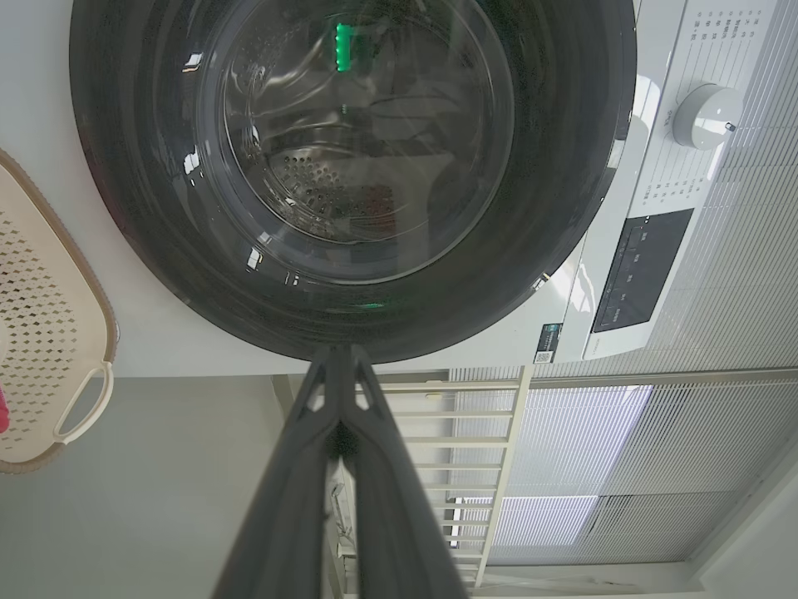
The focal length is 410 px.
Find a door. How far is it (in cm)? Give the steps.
Location: (140, 208)
Endpoints: (95, 181), (607, 181)
Size in the image = 607 - 95 = 512 px
Real size ~ 47.9 cm
Distance from the camera = focal length * real size / size in the image = 410 * 47.9 / 512 = 38.4 cm
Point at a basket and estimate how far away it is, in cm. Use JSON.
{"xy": [40, 250], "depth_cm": 45.1}
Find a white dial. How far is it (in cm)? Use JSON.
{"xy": [710, 116], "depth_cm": 35.7}
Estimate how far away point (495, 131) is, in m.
0.387
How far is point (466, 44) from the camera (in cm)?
34.4
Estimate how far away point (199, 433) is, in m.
1.100
